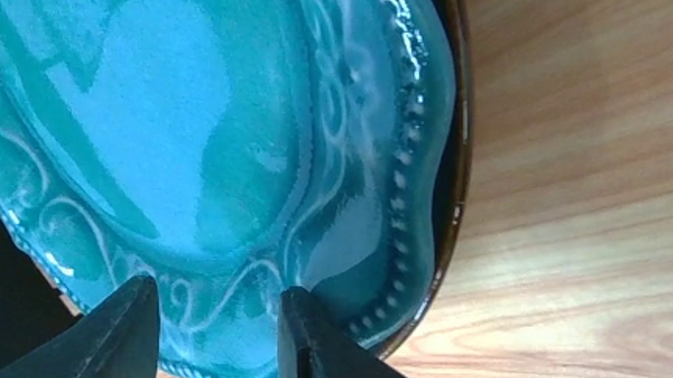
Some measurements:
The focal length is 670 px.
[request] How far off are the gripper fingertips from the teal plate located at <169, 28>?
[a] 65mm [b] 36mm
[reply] a
